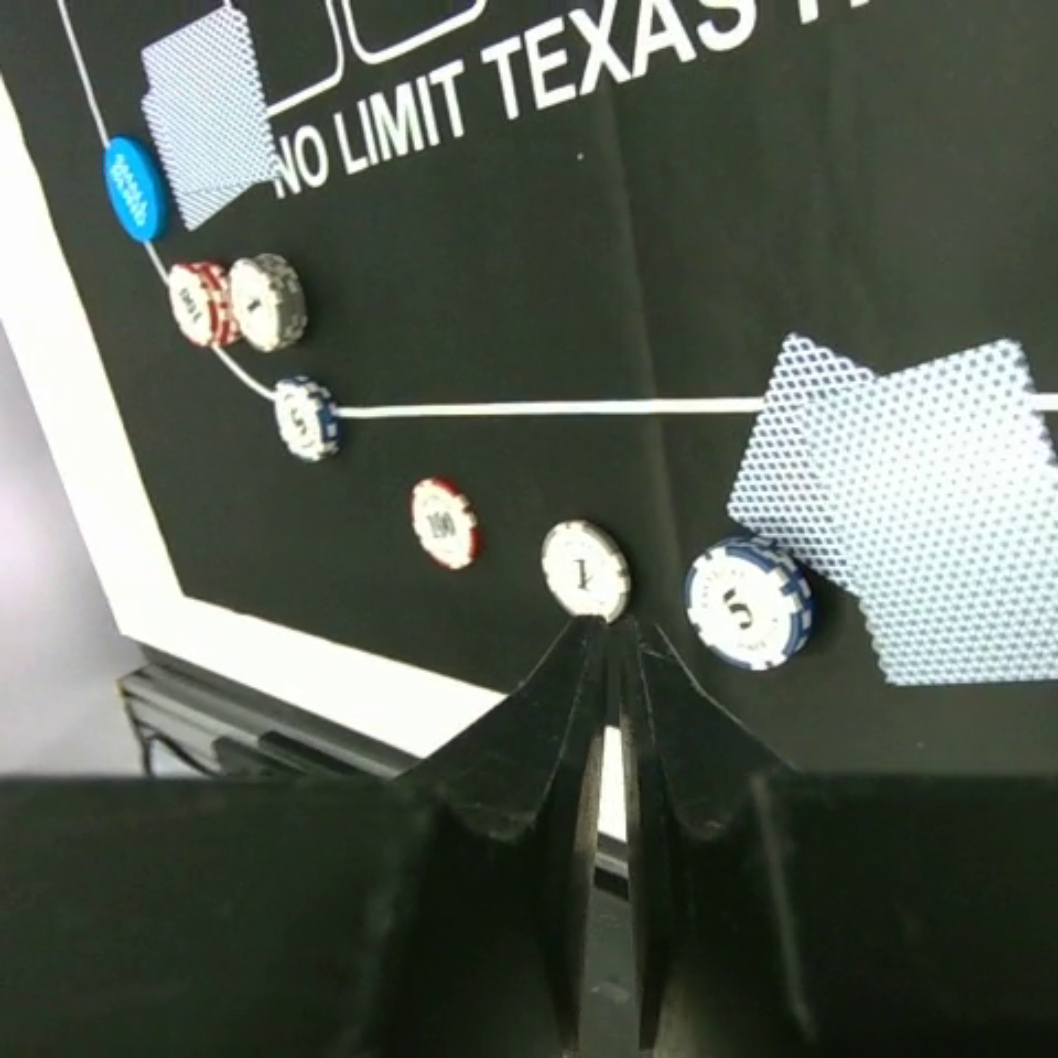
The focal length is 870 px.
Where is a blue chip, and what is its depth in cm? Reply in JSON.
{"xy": [750, 602], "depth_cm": 25.7}
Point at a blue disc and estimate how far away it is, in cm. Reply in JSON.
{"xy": [128, 186], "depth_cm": 43.8}
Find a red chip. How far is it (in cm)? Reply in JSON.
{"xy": [444, 523], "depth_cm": 36.6}
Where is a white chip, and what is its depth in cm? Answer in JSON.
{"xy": [585, 569], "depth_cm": 31.4}
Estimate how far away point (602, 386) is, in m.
0.29
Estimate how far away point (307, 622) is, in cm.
49.2
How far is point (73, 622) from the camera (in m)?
0.74
